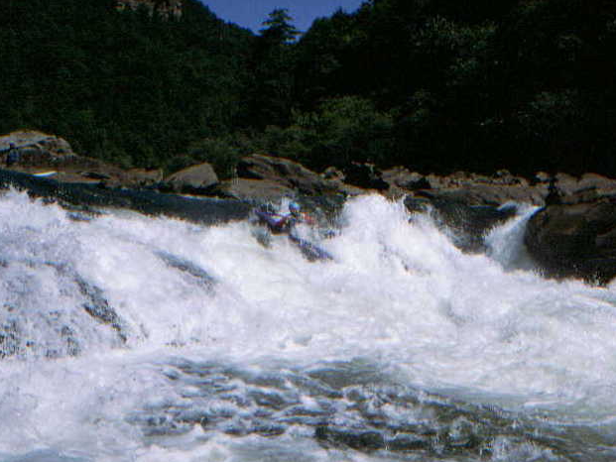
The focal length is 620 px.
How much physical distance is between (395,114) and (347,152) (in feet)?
11.9

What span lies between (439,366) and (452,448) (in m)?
1.67

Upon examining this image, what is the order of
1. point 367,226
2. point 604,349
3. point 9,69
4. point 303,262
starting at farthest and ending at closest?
point 9,69 → point 367,226 → point 303,262 → point 604,349

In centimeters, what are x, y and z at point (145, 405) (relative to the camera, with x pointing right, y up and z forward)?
(-102, -110, 391)

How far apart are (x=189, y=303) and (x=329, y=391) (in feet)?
6.93

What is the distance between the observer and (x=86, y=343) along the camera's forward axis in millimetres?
4847

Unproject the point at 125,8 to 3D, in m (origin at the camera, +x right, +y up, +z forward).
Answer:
(-9.75, 11.90, 33.34)

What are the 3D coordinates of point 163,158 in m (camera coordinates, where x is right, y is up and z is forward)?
(-6.89, 3.47, 29.66)

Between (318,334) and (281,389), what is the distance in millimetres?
1554

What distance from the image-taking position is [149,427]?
3587 mm

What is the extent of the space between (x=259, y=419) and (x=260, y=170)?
12.7m

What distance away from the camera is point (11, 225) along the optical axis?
6.01m

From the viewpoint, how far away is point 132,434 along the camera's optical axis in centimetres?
347

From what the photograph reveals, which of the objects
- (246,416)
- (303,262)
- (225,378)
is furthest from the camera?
(303,262)

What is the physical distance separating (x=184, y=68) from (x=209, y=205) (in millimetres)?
27733

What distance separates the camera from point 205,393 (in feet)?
13.9

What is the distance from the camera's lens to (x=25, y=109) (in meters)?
22.4

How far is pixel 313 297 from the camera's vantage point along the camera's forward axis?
7.21 meters

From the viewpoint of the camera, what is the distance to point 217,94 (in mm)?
39461

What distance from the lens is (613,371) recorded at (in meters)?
4.92

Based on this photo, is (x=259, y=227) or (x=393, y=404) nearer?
(x=393, y=404)

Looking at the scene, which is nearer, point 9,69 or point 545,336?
point 545,336

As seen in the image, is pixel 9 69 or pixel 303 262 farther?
pixel 9 69
